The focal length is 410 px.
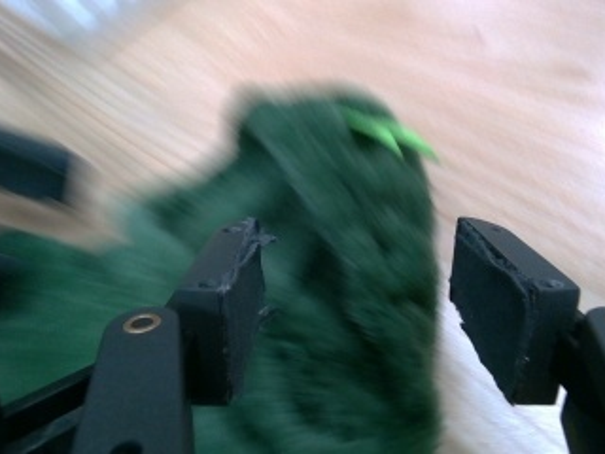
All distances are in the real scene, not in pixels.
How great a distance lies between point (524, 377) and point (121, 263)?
133 mm

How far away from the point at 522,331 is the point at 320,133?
80 mm

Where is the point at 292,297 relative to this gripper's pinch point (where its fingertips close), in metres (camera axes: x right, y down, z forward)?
(-0.018, 0.014, 0.017)

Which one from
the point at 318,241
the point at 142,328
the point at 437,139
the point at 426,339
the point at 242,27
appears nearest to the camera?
the point at 142,328

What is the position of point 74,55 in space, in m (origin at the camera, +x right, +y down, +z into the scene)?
(-0.125, -0.094, 0.230)

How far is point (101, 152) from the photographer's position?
19.2 centimetres

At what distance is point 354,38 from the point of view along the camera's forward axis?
0.668ft

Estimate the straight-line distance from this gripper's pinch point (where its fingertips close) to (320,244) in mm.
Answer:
24

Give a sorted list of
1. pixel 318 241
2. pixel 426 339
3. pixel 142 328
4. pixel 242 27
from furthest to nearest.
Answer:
pixel 242 27
pixel 318 241
pixel 426 339
pixel 142 328

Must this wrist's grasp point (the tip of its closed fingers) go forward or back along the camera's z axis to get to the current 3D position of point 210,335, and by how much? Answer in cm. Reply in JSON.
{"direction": "back", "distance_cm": 4.1}

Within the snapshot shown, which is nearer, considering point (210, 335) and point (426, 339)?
point (210, 335)

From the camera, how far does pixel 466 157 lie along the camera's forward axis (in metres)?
0.16

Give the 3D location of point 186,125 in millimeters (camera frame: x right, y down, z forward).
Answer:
(-54, -47, 193)

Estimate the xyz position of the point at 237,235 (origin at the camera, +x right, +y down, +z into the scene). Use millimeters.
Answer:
(-14, 2, 90)

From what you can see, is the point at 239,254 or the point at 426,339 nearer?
the point at 239,254

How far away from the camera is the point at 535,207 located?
14.5cm

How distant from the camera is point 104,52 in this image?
228mm

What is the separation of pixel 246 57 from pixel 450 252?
14.3cm

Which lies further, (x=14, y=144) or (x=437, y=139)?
(x=437, y=139)

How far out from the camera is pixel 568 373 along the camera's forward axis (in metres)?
0.07

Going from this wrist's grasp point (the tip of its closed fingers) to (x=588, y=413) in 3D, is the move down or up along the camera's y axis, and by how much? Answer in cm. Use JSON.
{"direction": "down", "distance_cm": 2.0}

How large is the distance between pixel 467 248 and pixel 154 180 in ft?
0.45

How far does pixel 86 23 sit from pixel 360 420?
0.25 meters

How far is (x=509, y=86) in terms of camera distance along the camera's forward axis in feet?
0.57

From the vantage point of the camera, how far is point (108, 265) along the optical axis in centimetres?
15.1

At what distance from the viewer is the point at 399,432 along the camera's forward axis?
0.340 feet

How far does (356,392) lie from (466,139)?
11.0 cm
